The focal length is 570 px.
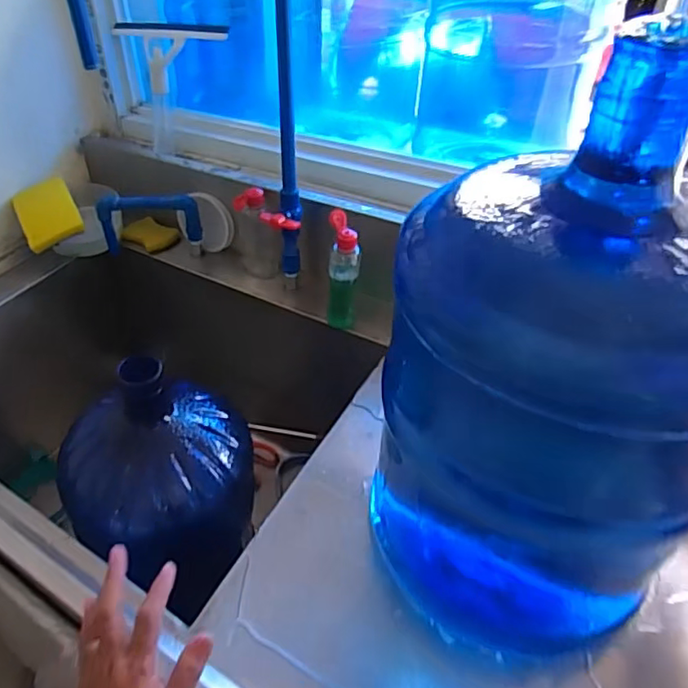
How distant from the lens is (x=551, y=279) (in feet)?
1.152

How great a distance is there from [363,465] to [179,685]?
306mm

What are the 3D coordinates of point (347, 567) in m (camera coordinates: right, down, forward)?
(-0.003, 0.230, 0.613)

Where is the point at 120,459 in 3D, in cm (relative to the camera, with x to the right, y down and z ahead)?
(-27.7, 14.0, 67.1)

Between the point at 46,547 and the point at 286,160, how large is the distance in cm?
57.0

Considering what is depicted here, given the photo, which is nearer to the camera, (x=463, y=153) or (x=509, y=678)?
(x=509, y=678)

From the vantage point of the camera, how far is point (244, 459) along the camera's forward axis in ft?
2.543

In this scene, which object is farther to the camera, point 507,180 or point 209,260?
point 209,260

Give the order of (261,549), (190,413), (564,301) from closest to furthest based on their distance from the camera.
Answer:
(564,301) < (261,549) < (190,413)

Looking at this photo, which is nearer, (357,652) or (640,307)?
(640,307)

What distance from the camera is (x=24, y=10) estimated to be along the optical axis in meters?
0.877

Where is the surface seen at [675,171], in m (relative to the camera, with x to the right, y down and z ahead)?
(0.182, -0.099, 0.349)

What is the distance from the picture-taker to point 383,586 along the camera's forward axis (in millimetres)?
602

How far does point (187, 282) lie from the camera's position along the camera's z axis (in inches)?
46.64

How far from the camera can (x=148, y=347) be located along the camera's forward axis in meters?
1.193

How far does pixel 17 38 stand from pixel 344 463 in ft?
2.927

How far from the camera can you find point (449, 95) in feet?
3.303

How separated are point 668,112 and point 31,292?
99.8 cm

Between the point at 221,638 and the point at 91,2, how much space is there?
0.998 metres

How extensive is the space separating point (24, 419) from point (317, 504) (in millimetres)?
710

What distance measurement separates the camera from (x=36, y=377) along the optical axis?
3.419 ft

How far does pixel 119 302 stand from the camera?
3.754ft

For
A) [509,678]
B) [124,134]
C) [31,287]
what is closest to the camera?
[509,678]
